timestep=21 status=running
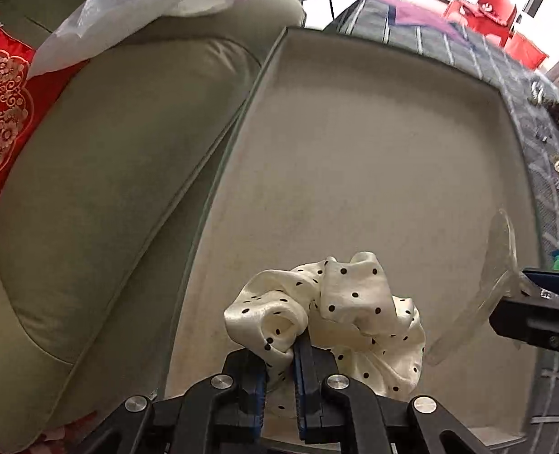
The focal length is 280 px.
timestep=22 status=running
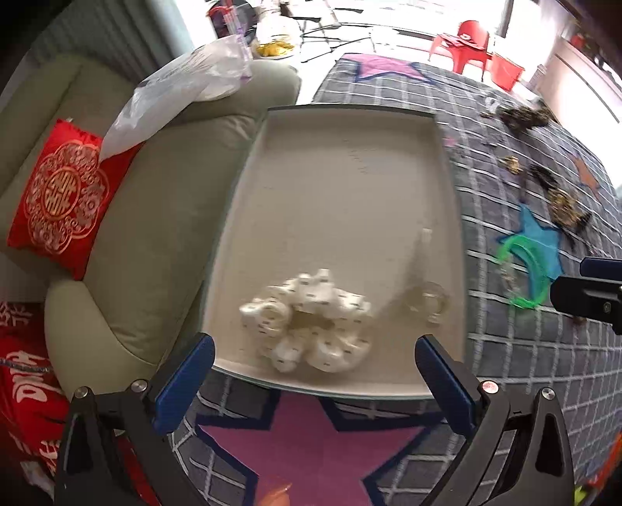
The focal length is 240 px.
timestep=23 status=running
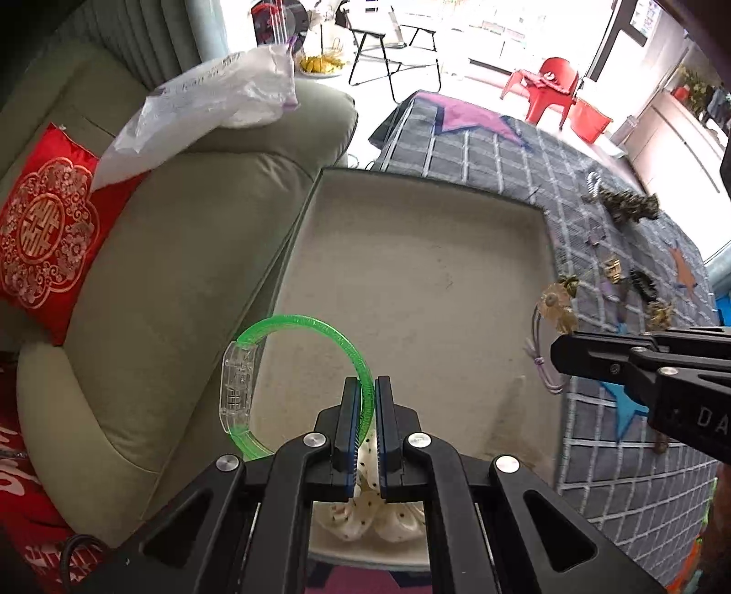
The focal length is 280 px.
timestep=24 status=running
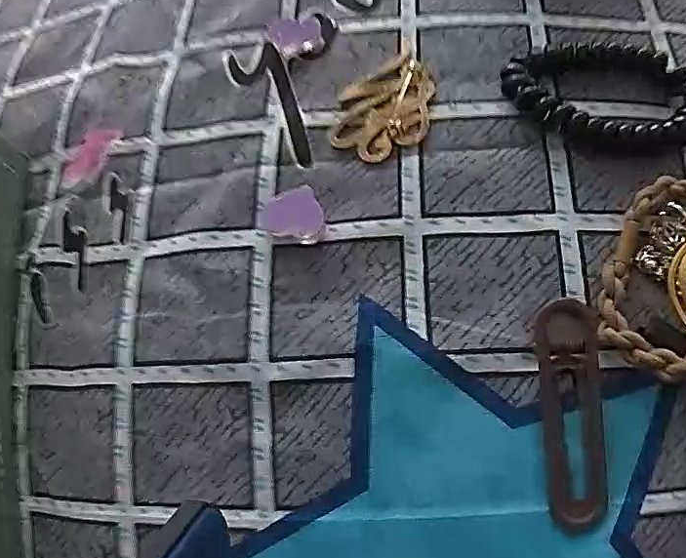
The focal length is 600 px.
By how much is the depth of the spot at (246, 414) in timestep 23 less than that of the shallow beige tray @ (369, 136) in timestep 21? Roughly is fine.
6 centimeters
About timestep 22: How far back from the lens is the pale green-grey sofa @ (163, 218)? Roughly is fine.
38 centimeters
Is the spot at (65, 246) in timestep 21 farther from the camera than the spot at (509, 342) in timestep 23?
yes
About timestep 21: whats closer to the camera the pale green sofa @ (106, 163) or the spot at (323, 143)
the spot at (323, 143)
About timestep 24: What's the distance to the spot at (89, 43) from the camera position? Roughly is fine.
22 centimeters
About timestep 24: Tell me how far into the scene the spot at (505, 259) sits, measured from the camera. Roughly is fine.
16 centimeters
